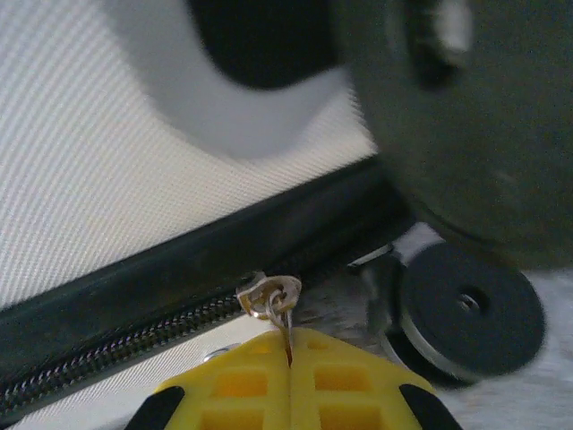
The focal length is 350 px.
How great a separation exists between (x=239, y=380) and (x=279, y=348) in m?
0.01

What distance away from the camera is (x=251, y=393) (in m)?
0.07

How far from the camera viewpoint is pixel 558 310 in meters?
0.17

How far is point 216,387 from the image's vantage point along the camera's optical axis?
0.07 m

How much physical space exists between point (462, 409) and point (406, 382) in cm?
12.3

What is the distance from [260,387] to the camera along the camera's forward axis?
0.231 ft

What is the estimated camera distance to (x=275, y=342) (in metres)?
0.08

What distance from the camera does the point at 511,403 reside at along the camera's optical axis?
0.510 ft

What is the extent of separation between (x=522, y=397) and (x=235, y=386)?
0.497 feet

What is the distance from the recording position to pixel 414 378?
65mm

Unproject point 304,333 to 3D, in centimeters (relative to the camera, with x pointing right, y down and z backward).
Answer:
(0.4, 2.9, -8.7)

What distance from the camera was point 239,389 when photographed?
2.83 inches

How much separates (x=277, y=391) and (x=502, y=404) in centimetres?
14.6

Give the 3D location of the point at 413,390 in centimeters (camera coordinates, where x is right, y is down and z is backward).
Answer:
(2.2, 3.1, -6.1)
